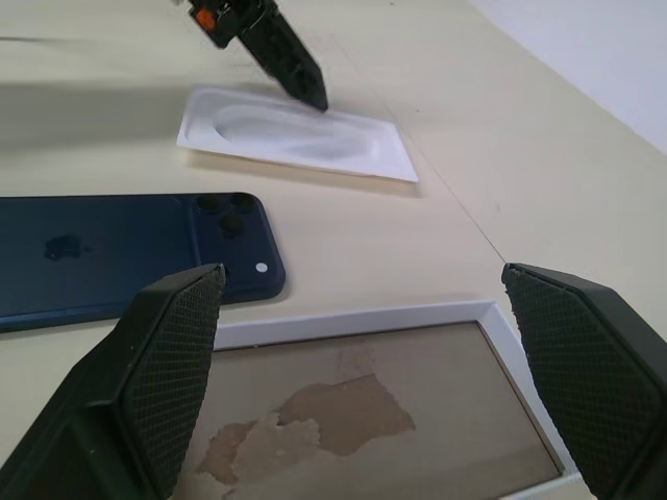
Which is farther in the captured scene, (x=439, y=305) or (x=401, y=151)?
(x=401, y=151)

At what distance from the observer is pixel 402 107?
1.311 feet

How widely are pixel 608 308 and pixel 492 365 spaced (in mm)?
157

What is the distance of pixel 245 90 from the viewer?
35.1 cm

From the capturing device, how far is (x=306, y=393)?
0.180m

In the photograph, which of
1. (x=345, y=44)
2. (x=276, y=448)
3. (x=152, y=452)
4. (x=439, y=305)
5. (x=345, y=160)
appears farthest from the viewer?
(x=345, y=44)

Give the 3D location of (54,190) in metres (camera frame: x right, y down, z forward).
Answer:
(-0.152, -0.033, 0.227)

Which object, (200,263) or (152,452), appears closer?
(152,452)

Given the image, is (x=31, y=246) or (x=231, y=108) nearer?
(x=31, y=246)

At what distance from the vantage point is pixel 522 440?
187 mm

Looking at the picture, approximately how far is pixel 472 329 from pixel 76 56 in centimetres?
36.1

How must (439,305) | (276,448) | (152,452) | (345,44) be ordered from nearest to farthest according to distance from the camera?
(152,452), (276,448), (439,305), (345,44)

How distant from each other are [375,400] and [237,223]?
4.78 inches

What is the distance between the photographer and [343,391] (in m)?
0.185

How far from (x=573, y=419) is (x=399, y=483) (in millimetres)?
112

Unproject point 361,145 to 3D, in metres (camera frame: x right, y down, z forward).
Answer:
(0.027, -0.084, 0.332)

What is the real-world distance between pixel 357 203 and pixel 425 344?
4.30 inches

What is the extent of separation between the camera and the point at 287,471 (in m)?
0.157

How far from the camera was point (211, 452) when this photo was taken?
6.12 inches

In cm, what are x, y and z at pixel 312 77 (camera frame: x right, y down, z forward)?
(-1.2, -13.4, 31.8)

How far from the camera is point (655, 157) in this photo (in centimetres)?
46.2

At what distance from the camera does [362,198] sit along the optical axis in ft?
0.935

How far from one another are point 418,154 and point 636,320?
0.292m
